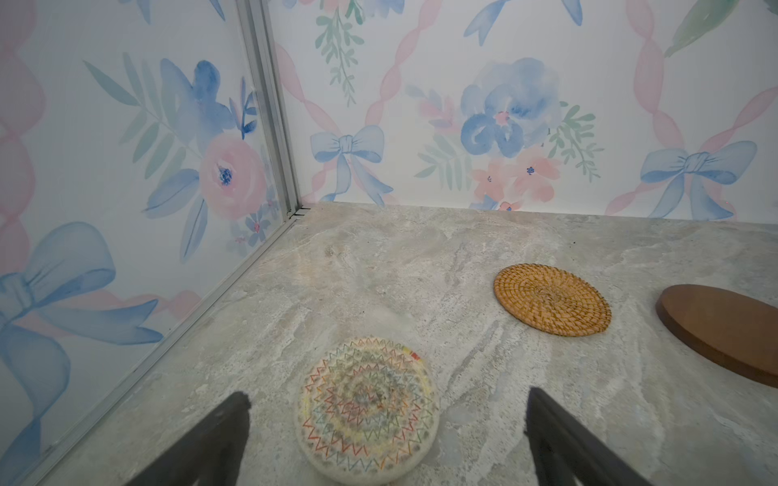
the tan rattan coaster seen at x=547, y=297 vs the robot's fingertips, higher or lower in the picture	Higher.
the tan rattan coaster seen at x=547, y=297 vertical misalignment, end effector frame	8.3 centimetres down.
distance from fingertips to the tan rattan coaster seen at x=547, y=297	25.9 centimetres.
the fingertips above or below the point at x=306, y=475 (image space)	Above.
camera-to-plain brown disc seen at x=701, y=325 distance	24.3 centimetres.
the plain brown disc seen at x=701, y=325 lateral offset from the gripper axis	28.7 centimetres to the right.
